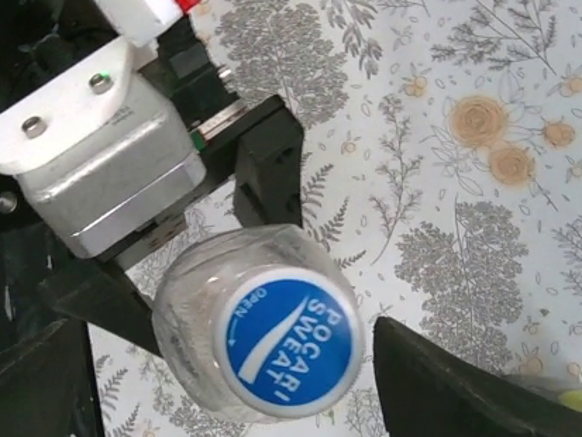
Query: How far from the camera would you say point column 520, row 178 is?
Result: 41.8 cm
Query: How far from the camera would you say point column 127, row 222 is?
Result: 13.7 cm
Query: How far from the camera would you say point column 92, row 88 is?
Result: 13.6 cm
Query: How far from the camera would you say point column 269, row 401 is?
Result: 10.4 cm
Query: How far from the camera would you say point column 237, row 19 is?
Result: 47.7 cm
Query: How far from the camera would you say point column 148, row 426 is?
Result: 41.7 cm
